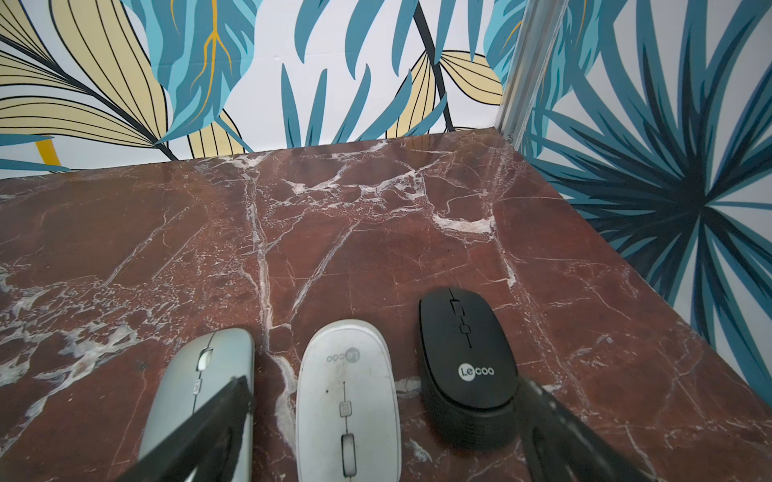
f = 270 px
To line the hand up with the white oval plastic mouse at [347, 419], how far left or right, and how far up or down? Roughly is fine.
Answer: Left 0.02 m, then down 0.06 m.
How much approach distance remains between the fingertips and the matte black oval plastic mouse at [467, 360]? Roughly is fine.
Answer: 0.05 m.
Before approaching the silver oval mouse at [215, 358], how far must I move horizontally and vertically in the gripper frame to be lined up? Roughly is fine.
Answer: Left 0.11 m, then down 0.06 m.
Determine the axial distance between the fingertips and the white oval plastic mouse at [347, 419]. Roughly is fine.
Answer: 0.03 m.
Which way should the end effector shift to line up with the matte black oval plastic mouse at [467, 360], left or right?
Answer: Right.
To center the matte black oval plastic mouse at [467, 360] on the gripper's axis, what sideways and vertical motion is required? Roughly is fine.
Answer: Right 0.05 m, then down 0.05 m.
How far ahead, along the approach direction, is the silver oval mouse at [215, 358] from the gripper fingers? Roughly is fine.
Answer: 0.06 m.
